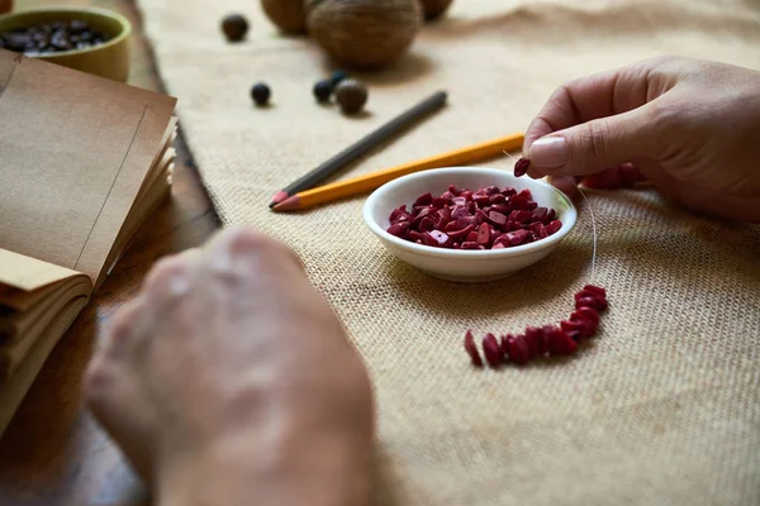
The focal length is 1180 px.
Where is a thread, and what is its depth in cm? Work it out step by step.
Location: (593, 232)
Opposite edges: (579, 186), (593, 283)
Apparent size = √((593 − 579)² + (283 − 186)²) = 98 px
Physical size ≈ 4.8 cm
Depth = focal length × physical size / apparent size = 1180 × 4.8 / 98 = 57.8 cm
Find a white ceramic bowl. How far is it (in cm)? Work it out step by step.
Location: (465, 258)
Opposite edges: (364, 215), (571, 228)
Apparent size = √((571 − 364)² + (228 − 215)²) = 207 px
Physical size ≈ 8.8 cm
Depth = focal length × physical size / apparent size = 1180 × 8.8 / 207 = 50.2 cm
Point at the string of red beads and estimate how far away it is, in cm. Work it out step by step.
Location: (544, 334)
Opposite edges: (473, 362), (607, 306)
Apparent size = √((607 − 473)² + (362 − 306)²) = 145 px
Physical size ≈ 5.7 cm
Depth = focal length × physical size / apparent size = 1180 × 5.7 / 145 = 46.4 cm
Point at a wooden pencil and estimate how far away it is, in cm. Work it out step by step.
Location: (398, 171)
Opposite edges: (274, 209), (522, 138)
Apparent size = √((522 − 274)² + (209 − 138)²) = 258 px
Physical size ≈ 13.0 cm
Depth = focal length × physical size / apparent size = 1180 × 13.0 / 258 = 59.5 cm
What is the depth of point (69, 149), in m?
0.520
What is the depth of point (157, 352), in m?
0.389
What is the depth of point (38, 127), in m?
0.521
